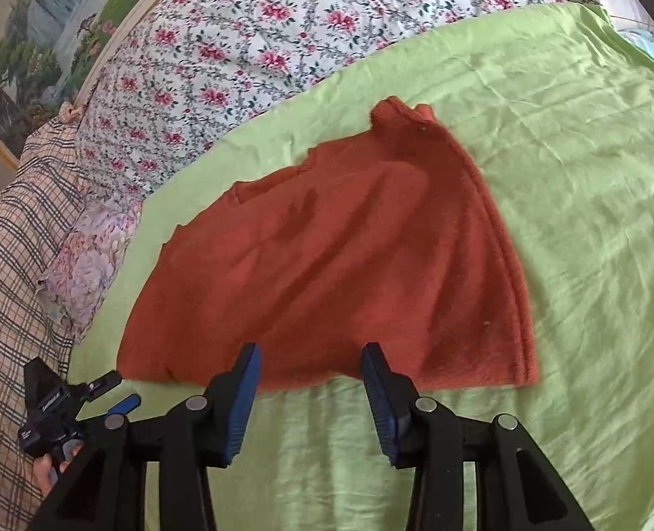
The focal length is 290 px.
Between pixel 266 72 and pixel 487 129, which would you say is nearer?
pixel 487 129

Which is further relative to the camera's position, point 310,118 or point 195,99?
point 195,99

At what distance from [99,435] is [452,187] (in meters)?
0.219

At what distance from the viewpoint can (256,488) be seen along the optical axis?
14.2cm

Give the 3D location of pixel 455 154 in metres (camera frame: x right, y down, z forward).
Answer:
(0.096, -0.082, 0.185)

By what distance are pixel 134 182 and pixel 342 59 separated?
65.1 centimetres

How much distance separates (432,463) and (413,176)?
0.198 meters

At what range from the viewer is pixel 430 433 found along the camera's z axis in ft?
0.206

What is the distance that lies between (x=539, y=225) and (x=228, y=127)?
0.588m

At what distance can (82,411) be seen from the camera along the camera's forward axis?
13.87 inches

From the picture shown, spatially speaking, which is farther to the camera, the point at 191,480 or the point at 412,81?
the point at 412,81

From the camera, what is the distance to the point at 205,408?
0.071 metres

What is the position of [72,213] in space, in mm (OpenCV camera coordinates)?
(-793, -175, 614)

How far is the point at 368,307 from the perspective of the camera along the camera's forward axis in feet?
0.518

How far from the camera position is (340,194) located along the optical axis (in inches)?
9.56

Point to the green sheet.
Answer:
(568, 156)

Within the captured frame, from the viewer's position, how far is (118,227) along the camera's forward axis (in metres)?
0.663

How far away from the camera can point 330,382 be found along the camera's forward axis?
0.165 meters
